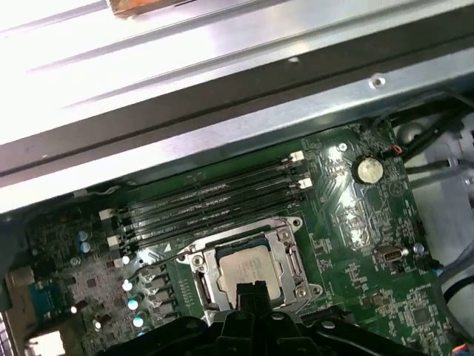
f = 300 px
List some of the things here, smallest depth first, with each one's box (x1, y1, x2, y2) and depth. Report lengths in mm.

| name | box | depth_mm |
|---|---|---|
| silver CPU processor | [177, 217, 318, 317] | 223 |
| green motherboard | [27, 122, 451, 355] | 230 |
| black cable | [402, 107, 472, 162] | 241 |
| black cable | [458, 159, 474, 168] | 242 |
| black cable | [388, 98, 459, 128] | 247 |
| black cable | [405, 160, 450, 174] | 248 |

